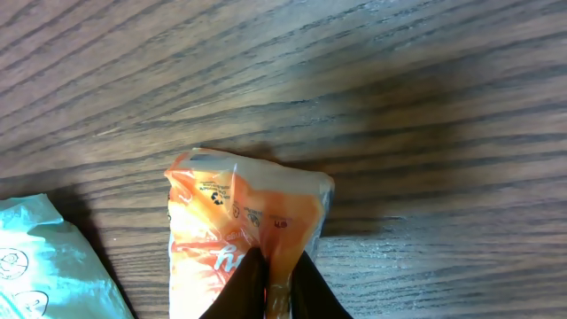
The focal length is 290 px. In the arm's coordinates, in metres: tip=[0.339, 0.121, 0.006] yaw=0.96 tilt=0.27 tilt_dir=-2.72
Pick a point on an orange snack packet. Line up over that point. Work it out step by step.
Orange snack packet: at (249, 203)
Spot straight below the gripper: (280, 263)
Error right in the image ≈ -0.010 m
Error up in the image ≈ 0.021 m
Image right, in the arm's axes = (cos(yaw), sin(yaw)) = (cos(0.96), sin(0.96)) = (0.574, 0.819)
Image up, in the arm's axes = (-sin(yaw), cos(yaw)) = (-0.819, 0.574)
Move = error right × image right + error up × image up = -0.010 × (0.574, 0.819) + 0.021 × (-0.819, 0.574) = (-0.023, 0.004) m
New position = tip + move = (0.339, 0.121) + (-0.023, 0.004) = (0.316, 0.125) m
Distance to move = √((-0.023)² + 0.004²) = 0.023 m
Lined up already (within 0.02 m)? 0.023 ≥ 0.02, so no
